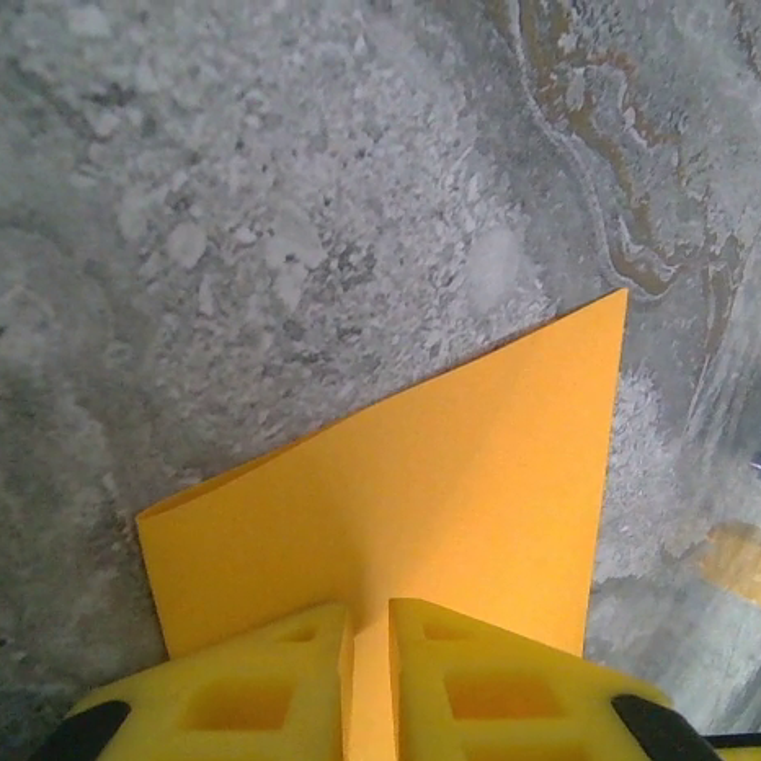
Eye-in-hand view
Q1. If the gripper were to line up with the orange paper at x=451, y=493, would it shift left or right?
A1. Right, that's it.

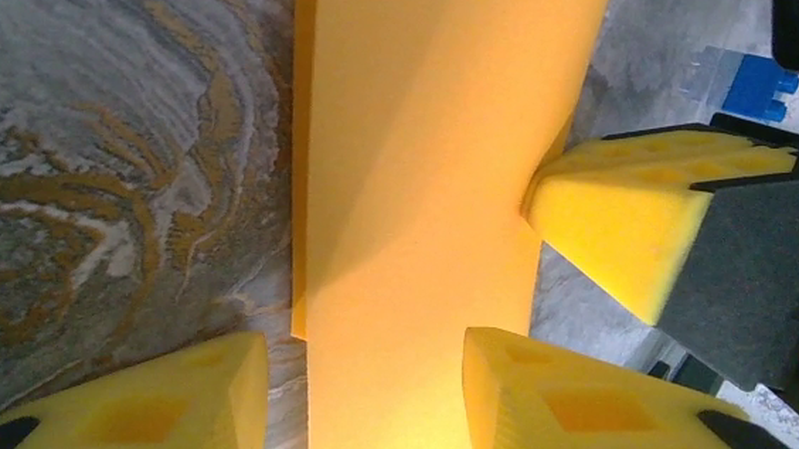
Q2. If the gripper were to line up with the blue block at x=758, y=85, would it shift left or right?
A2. Right, that's it.

